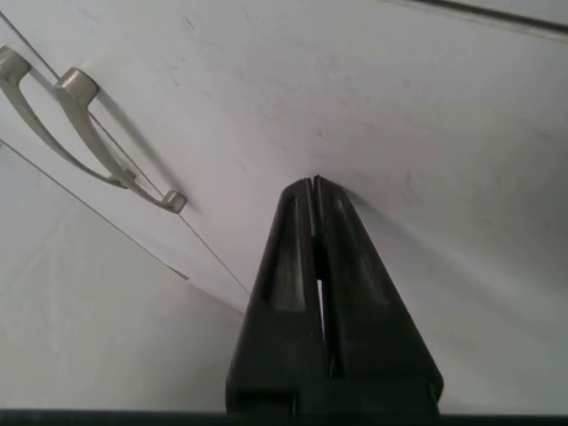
Seen from the camera, which is farther off, pixel (130, 353) or pixel (2, 278)?

pixel (2, 278)

Could you estimate how far pixel (50, 255) is from the camera, in cm? Digits only.

99.5

depth check: pixel (97, 246) beyond pixel (182, 321)? Write 1 for yes and 0 for no.

1

camera to pixel (191, 363) distance pls
(Unit: cm) Digits only.

80.8

